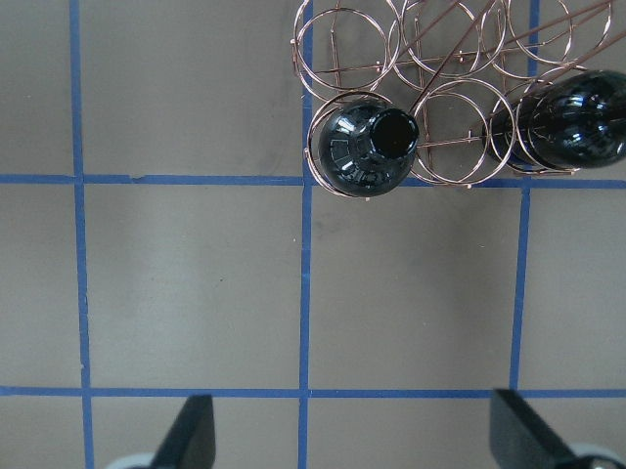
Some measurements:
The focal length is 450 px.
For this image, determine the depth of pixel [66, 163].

Roughly 48.2 centimetres

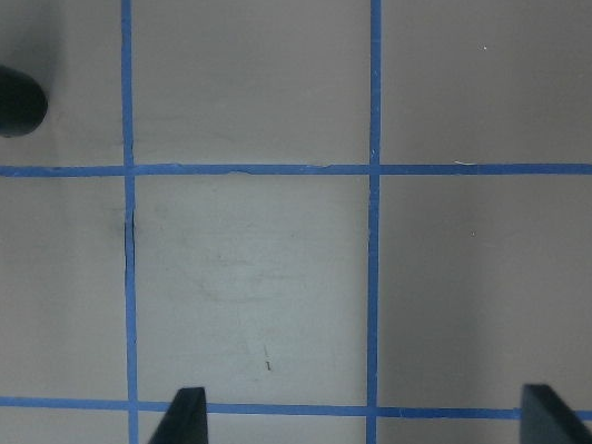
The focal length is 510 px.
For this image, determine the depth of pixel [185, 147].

Roughly 50.8 centimetres

